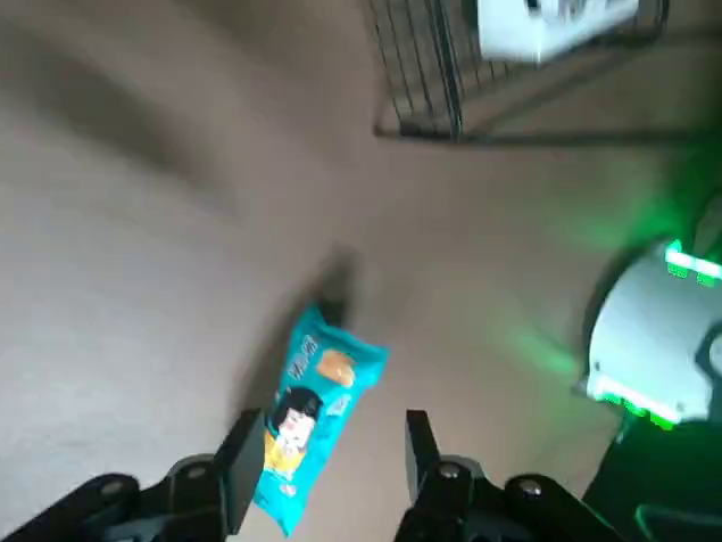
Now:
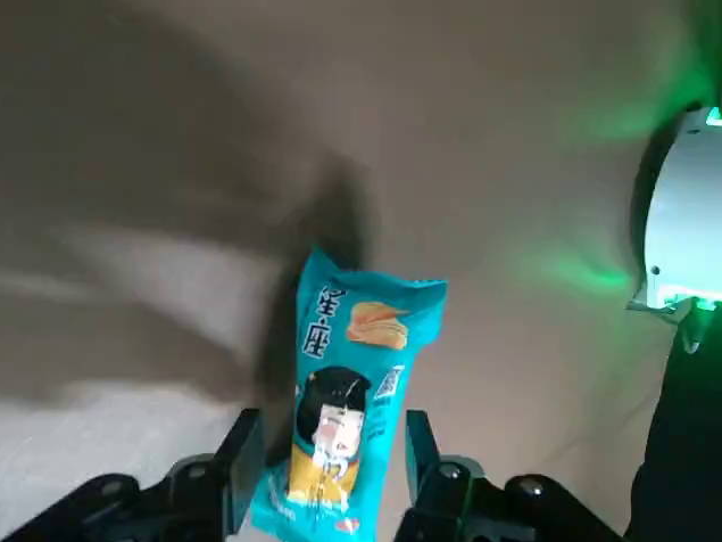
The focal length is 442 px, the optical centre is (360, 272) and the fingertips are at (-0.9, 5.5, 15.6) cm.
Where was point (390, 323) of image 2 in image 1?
[345, 368]
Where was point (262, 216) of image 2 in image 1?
[283, 277]
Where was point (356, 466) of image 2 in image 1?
[303, 453]
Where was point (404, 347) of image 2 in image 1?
[350, 386]
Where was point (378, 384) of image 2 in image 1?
[329, 405]
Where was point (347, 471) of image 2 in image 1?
[296, 455]
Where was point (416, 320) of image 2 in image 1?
[362, 370]
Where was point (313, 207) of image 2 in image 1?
[319, 279]
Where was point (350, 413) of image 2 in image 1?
[306, 419]
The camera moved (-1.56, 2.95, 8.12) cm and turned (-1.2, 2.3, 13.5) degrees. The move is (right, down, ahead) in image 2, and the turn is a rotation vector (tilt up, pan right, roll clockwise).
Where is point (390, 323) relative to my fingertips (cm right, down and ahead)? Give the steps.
Match in image 1: (345, 368)
Lens distortion: small
Corrected for the turn = (345, 368) rotated by (1.2, -2.3, -13.5) degrees = (349, 361)
Parallax in x = 349 - 390 = -41 px
Pixels from centre = 349 - 360 = -11 px
Depth = (focal length * move right - pixels from centre * move ahead) / parallax = (442 * (-1.56) - (-11) * 8.12) / (-41) = (-689.52 - (-89.32)) / (-41) = -600.2 / (-41) = 14.6 cm
Right of the camera = (x - centre x) * depth / focal length = (390 - 360) * 14.6 / 442 = 1.0 cm
Down from the camera = (y - centre y) * depth / focal length = (323 - 272) * 14.6 / 442 = 1.7 cm
Offset = (right, down, depth) - fingertips = (1.0, 1.7, 14.6) - (-0.9, 5.5, 15.6) = (1.9, -3.8, -1.0) cm
Between the fingers? no
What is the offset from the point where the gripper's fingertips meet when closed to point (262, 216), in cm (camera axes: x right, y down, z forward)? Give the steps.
Match in image 1: (283, 277)
Lens distortion: small
Corrected for the turn = (283, 277) rotated by (1.2, -2.3, -13.5) degrees = (267, 288)
Parallax in y = 288 - 216 = 72 px
Pixels from centre = 288 - 272 = 16 px
Depth = (focal length * move down - pixels from centre * move ahead) / parallax = (442 * 2.95 - 16 * 8.12) / 72 = (1303.9 - 129.92) / 72 = 1173.98 / 72 = 16.3 cm
Right of the camera = (x - centre x) * depth / focal length = (262 - 360) * 16.3 / 442 = -3.6 cm
Down from the camera = (y - centre y) * depth / focal length = (216 - 272) * 16.3 / 442 = -2.1 cm
Offset = (right, down, depth) - fingertips = (-3.6, -2.1, 16.3) - (-0.9, 5.5, 15.6) = (-2.7, -7.6, 0.7) cm
Between the fingers? no
